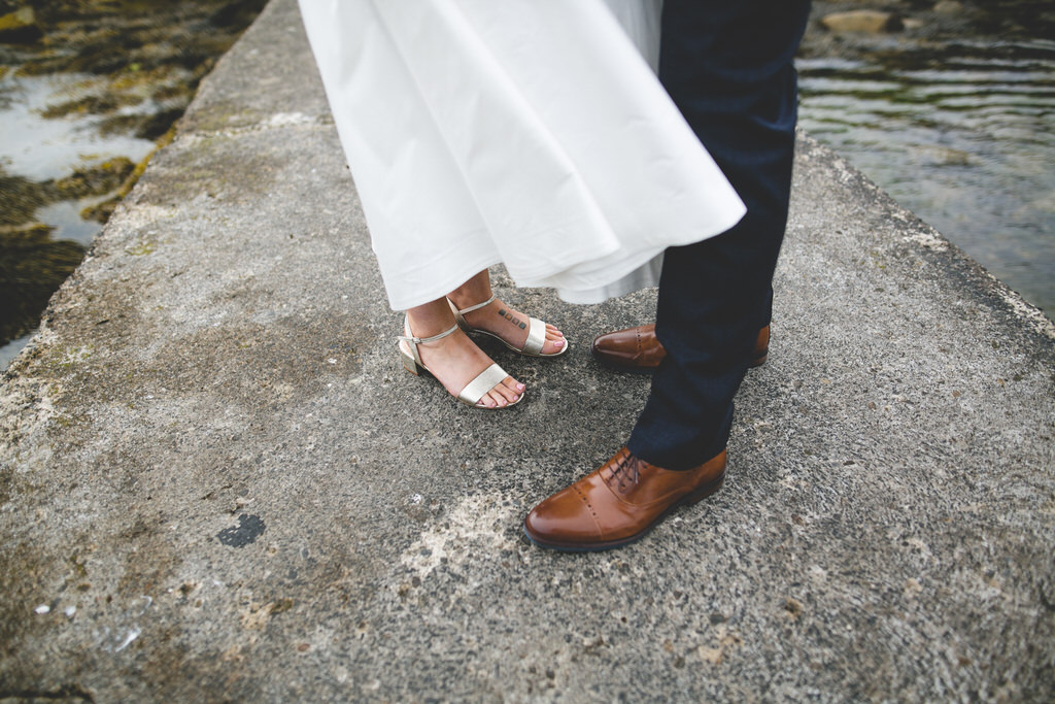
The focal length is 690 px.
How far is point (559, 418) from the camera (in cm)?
102.8
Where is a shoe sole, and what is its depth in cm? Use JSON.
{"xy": [638, 535], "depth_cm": 86.0}
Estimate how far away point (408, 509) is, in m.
0.914
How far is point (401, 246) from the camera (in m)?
0.828
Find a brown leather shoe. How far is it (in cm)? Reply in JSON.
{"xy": [617, 502], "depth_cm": 85.8}
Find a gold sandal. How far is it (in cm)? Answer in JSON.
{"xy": [471, 387], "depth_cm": 103.5}
